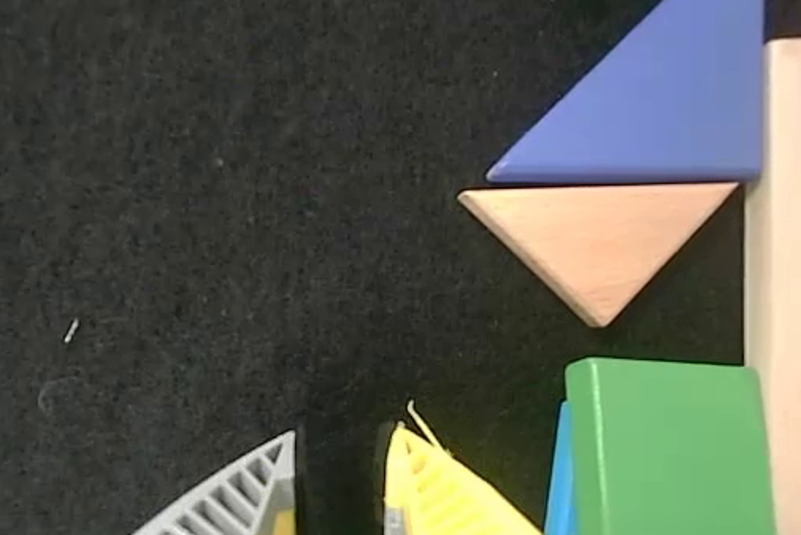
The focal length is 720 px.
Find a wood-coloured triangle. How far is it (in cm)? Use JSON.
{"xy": [598, 243], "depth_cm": 12.6}
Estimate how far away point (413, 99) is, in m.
0.13
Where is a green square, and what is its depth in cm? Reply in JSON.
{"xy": [670, 467], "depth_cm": 12.3}
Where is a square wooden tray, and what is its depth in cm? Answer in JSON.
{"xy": [792, 372], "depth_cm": 12.8}
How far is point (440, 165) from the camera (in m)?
0.13
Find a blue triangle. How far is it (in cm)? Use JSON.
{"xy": [662, 102], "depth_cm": 12.8}
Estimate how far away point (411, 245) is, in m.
0.13
